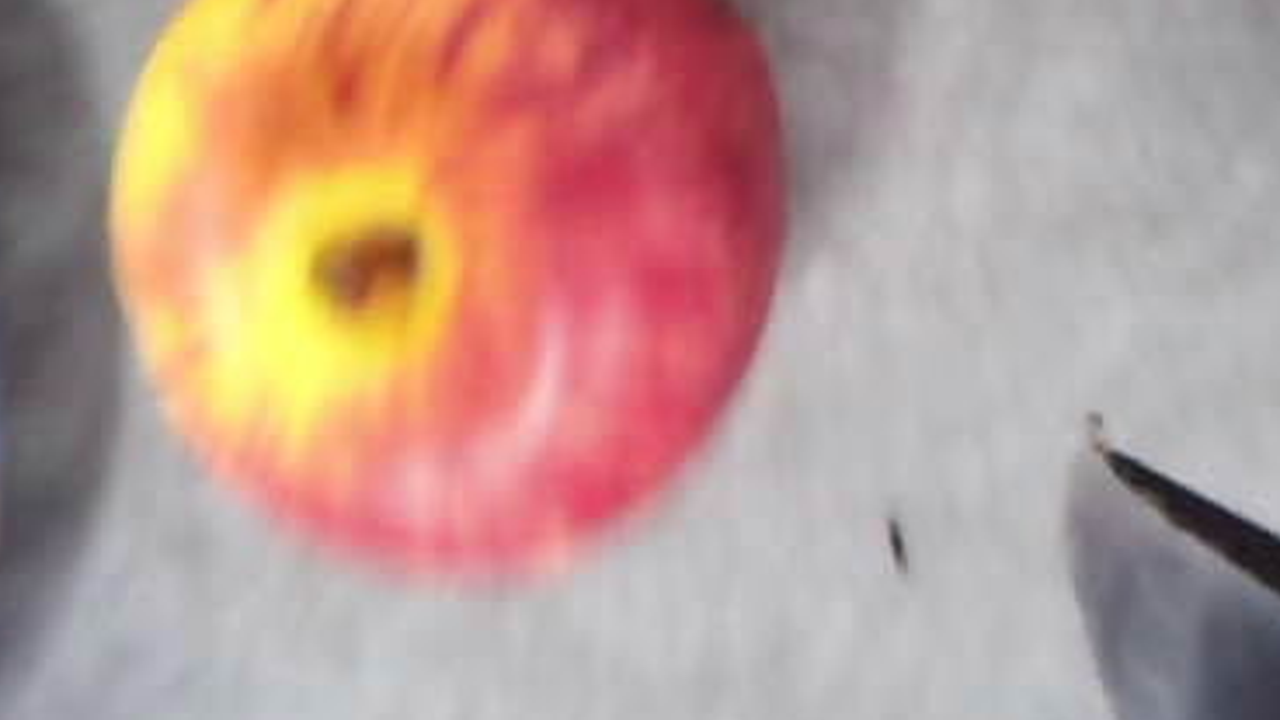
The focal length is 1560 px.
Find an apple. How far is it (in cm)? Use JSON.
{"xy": [443, 200], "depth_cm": 15.1}
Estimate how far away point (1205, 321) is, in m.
0.198
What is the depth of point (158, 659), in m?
0.244
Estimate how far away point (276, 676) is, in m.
0.239
